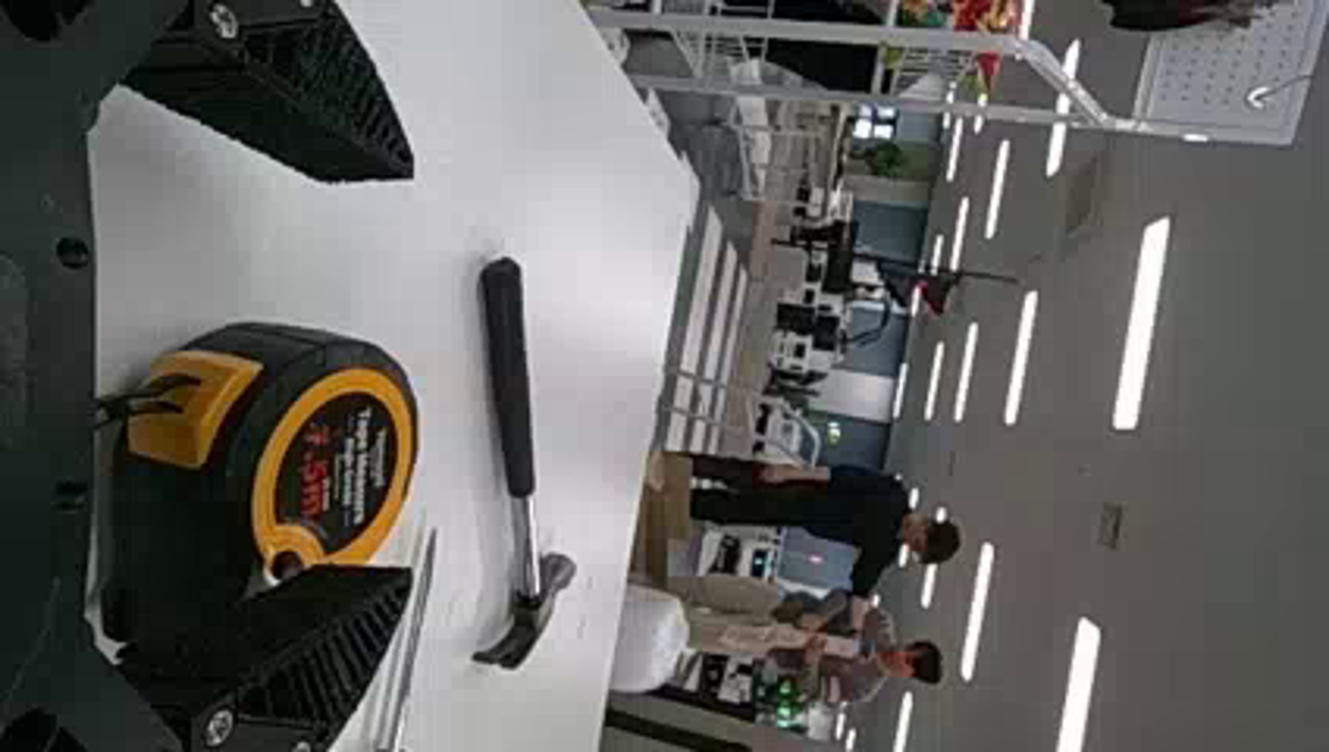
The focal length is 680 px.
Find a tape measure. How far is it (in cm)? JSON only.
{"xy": [261, 474], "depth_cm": 16.2}
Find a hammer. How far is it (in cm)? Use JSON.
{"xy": [546, 578], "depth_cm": 45.2}
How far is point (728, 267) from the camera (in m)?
5.566
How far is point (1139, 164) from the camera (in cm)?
456.5
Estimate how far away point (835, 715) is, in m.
11.639
